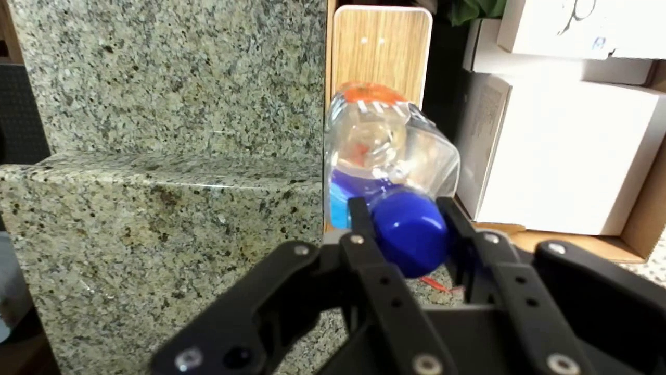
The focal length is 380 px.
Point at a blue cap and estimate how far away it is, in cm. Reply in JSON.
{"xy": [410, 227], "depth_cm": 13.5}
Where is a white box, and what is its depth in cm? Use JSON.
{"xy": [558, 142], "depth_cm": 35.5}
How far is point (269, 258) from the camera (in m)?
0.12
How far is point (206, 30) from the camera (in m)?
0.53
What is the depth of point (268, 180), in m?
0.51
